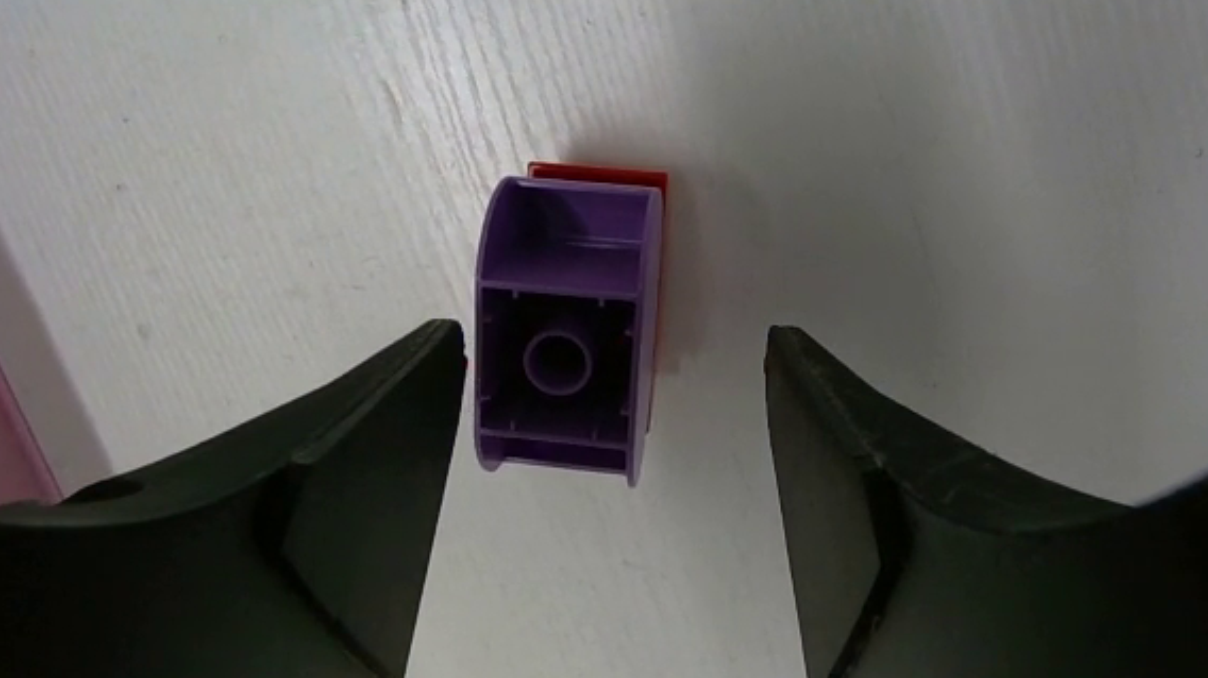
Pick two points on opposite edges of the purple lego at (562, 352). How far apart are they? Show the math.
True size ≈ 5.8 cm
Opposite edges: (554, 465), (575, 181)
Apparent size = √((575 - 554)² + (465 - 181)²) = 285 px
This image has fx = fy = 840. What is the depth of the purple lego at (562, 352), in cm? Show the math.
Depth = focal length · true size / apparent size = 840 · 5.8 / 285 = 17.1 cm
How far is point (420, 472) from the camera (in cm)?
12.4
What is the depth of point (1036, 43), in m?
0.194
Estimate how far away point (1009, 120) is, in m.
0.198
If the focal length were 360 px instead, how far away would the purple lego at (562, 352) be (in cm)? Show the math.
Depth = focal length · true size / apparent size = 360 · 5.8 / 285 = 7.3 cm
